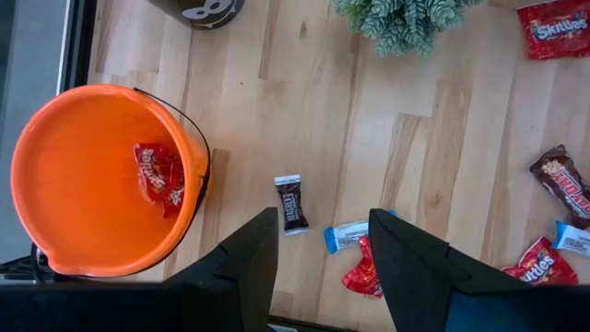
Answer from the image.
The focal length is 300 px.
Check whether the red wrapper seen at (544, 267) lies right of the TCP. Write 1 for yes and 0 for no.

1

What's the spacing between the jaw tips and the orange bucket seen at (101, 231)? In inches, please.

11.4 in

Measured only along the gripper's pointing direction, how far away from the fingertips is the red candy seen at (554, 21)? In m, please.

0.285 m

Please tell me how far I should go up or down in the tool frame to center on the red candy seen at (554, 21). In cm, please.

9.9 cm up

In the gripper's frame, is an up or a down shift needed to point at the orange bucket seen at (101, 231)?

down

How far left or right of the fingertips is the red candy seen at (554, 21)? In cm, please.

28.7 cm right

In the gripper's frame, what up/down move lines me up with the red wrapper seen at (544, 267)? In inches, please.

6.8 in down

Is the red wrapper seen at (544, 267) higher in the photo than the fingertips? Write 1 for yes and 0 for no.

0

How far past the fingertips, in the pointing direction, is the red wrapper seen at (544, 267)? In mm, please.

191 mm

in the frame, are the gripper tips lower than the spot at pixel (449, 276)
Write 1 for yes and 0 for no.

0

